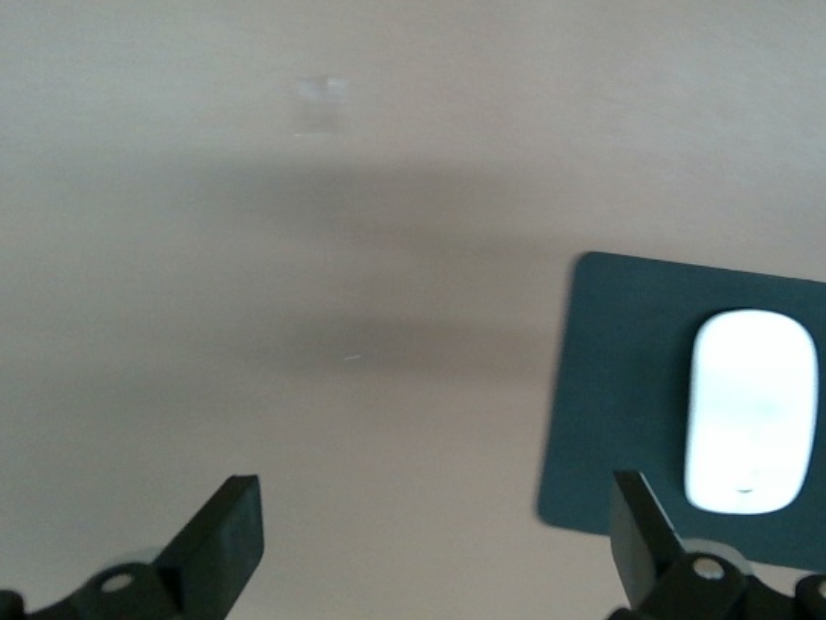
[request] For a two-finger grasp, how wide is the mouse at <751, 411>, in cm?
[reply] Width-wise, the mouse at <751, 411> comes in at 6 centimeters.
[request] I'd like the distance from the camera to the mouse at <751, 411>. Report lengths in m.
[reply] From where the picture was taken, the mouse at <751, 411> is about 0.29 meters away.
